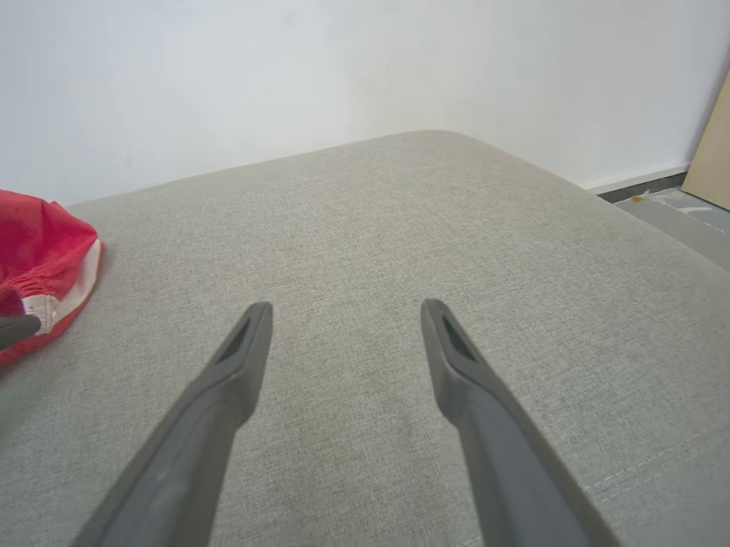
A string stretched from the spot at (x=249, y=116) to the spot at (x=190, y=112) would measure 8.9 centimetres.
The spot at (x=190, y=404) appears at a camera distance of 7.2 centimetres.
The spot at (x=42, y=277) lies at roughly 23.4 centimetres from the camera.
